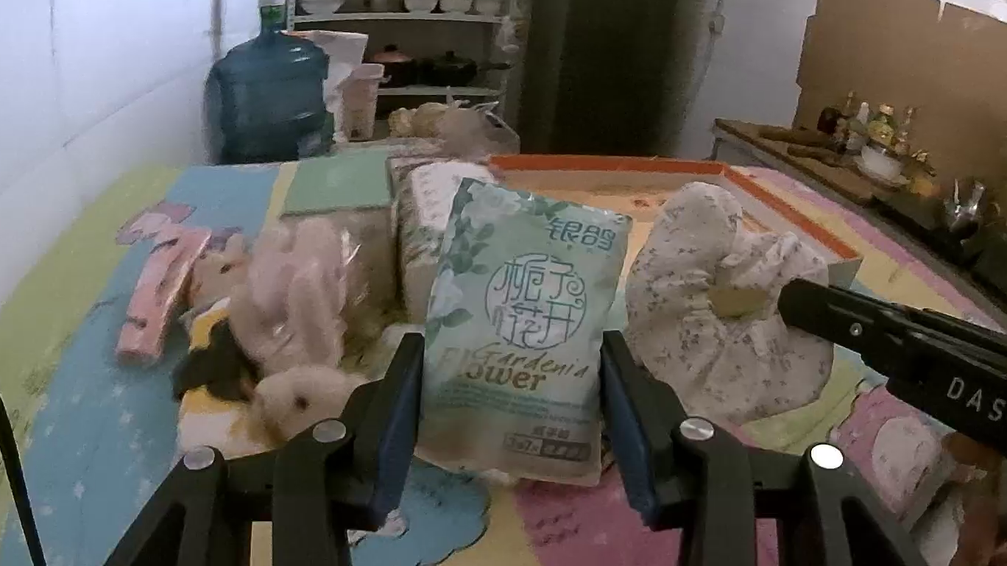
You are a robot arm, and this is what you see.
To fit around the floral tissue pack @ (528, 271), the fingers should spread 1.7 inches.
